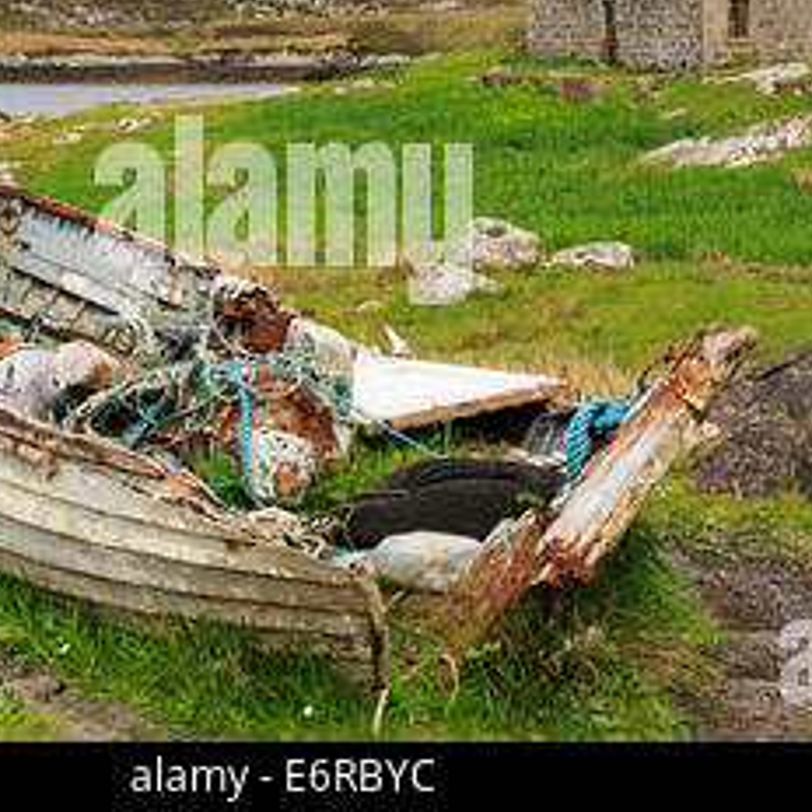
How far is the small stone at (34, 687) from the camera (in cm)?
816.8
